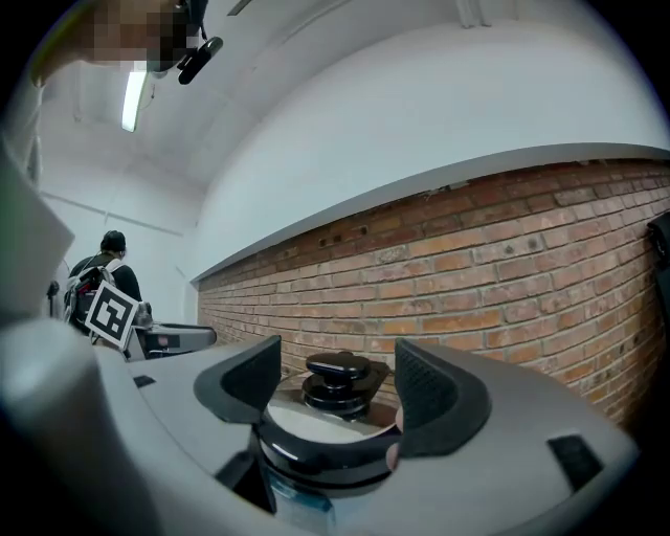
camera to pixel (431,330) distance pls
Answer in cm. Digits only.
39.5
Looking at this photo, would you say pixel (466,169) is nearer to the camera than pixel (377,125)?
Yes
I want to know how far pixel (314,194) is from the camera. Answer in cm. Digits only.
56.1
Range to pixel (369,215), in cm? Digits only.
58.5
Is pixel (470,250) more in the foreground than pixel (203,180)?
Yes
